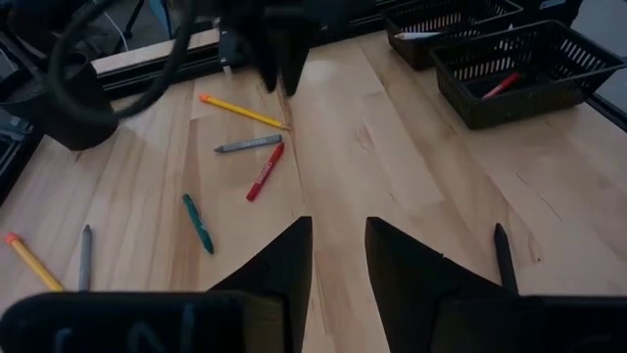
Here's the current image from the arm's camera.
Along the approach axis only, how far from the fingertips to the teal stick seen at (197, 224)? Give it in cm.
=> 20 cm
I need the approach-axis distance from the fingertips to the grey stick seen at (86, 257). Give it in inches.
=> 7 in
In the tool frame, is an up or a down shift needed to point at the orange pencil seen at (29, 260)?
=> Down
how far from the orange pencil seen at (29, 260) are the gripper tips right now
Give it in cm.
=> 39 cm
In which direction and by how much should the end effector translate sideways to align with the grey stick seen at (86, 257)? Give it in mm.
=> 248 mm to the left
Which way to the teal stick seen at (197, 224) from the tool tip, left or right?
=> Left
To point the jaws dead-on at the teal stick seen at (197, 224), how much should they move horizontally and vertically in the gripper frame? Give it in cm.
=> 13 cm to the left, then 10 cm down
